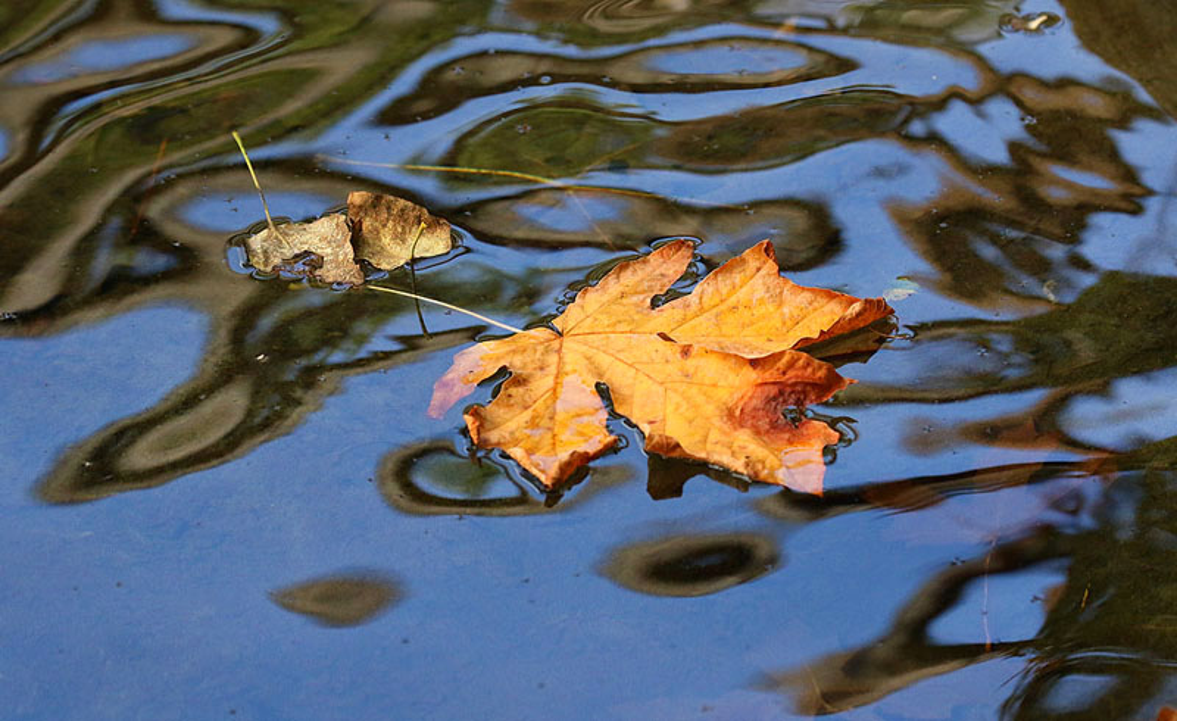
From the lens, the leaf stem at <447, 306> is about 62 centimeters away.
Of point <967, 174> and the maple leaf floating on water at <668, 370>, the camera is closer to the maple leaf floating on water at <668, 370>.
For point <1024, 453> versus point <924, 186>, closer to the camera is point <1024, 453>.
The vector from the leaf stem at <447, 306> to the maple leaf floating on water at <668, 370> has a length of 11 centimeters.
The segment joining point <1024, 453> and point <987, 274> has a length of 10 centimeters.
